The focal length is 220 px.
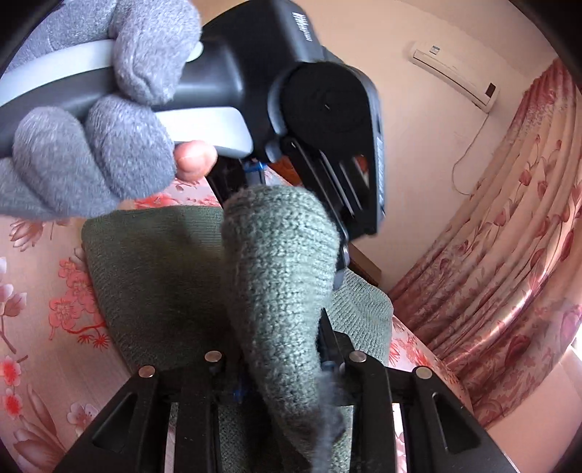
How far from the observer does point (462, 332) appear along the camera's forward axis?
1.468 feet

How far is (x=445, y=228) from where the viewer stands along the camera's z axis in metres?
1.252

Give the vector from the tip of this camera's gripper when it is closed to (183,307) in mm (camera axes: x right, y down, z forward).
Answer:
(-70, 0, 9)

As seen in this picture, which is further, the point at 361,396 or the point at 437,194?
the point at 437,194

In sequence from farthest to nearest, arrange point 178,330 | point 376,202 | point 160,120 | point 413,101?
point 413,101
point 178,330
point 376,202
point 160,120

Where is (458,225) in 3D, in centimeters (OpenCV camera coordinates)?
(105.6, -17.3, 105.9)

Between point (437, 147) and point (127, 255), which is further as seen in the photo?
point (437, 147)

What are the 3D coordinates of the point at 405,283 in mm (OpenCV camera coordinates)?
(796, 195, 1322)

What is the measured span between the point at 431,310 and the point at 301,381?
0.967 metres

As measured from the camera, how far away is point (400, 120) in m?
1.381

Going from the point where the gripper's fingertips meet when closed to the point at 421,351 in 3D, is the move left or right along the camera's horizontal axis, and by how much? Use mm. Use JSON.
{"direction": "right", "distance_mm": 295}

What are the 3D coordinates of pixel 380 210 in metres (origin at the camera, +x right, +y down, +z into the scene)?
(0.046, -0.021, 0.099)

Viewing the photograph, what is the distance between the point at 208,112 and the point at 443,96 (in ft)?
6.934

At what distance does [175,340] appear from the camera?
4.76 inches

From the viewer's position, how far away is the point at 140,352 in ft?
0.350

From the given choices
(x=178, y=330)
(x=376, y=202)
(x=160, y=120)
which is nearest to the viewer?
(x=160, y=120)

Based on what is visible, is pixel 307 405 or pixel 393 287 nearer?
pixel 307 405

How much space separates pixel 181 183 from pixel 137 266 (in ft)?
0.830

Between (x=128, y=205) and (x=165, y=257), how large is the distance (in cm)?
13.7

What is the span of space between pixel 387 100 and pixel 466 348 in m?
1.850

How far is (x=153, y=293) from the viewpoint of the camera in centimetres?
13.4

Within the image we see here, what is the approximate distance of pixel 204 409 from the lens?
0.049 m

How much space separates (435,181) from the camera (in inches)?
52.73

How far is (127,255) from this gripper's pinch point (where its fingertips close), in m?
0.125

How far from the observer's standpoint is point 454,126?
116.3 cm

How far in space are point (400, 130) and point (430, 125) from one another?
10.65 inches

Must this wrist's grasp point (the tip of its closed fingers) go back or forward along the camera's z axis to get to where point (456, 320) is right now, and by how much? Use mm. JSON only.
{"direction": "forward", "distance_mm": 416}
